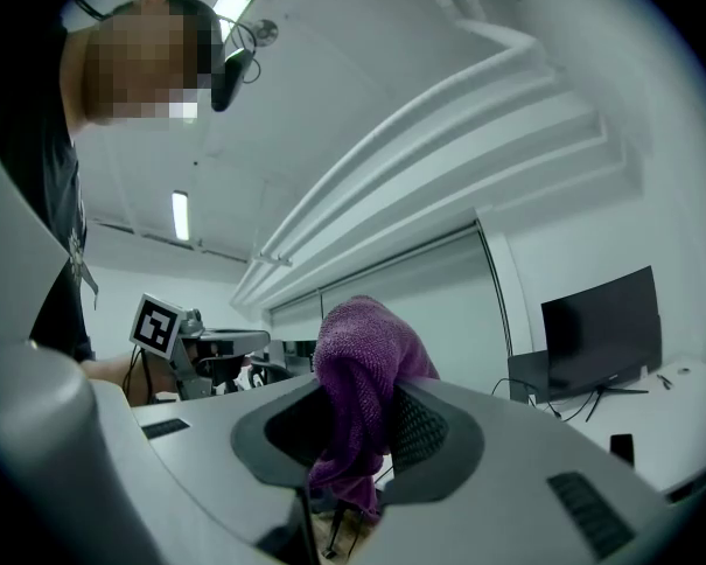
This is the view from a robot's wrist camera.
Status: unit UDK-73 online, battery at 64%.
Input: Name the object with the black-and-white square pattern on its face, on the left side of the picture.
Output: It is a fiducial marker, mounted on a device.
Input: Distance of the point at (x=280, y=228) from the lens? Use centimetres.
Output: The depth is 127.2 cm.
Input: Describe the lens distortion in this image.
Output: Strong fisheye distortion with dark corners
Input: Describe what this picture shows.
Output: A gripper holds a purple cloth in a white room with a monitor on a desk to the right, while a person with a blurred-out face stands on the left.
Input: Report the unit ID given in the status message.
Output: The unit ID is UDK-73.
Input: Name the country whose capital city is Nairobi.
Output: Kenya
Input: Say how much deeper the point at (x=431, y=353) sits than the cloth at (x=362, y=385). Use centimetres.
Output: It's 103.8 cm deeper.
